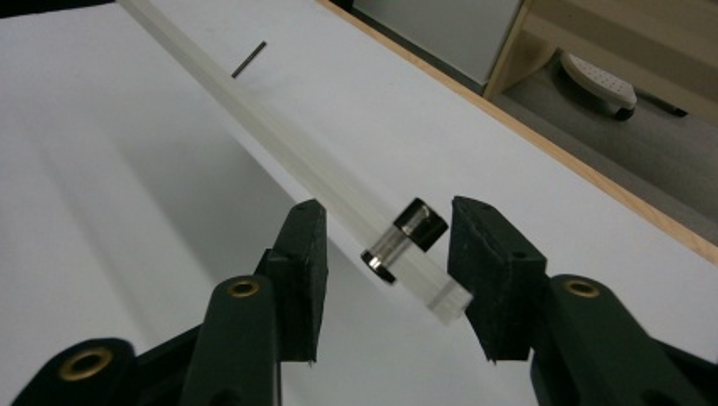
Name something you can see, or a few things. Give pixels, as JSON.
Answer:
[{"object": "small clear cylinder", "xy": [403, 242]}]

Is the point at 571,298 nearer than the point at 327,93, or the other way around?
the point at 571,298

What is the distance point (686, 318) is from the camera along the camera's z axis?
0.287 m

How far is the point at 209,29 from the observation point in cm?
47.7

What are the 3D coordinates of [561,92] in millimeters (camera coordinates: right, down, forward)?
(925, -504, 1667)

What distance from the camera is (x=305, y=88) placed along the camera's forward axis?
1.378 feet

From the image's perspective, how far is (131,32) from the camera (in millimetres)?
448

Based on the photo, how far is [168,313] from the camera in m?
0.241

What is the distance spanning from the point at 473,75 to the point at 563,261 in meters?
1.354

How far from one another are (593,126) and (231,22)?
1.545 metres

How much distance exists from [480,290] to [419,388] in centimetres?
17.5

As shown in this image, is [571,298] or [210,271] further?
[210,271]

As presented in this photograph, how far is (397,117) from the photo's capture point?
0.407 m

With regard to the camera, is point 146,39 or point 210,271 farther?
point 146,39

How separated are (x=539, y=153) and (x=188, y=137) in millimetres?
358

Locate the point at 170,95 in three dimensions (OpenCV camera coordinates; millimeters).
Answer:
(-196, -112, 382)

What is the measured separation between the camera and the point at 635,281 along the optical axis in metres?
0.305

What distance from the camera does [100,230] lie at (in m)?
0.273
